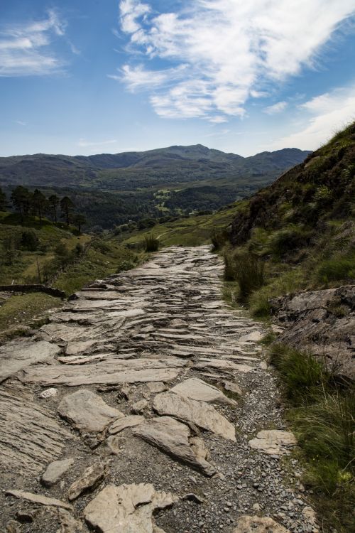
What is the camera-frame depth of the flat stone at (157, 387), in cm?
479.3
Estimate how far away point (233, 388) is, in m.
4.693
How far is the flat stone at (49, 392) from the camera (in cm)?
475.4
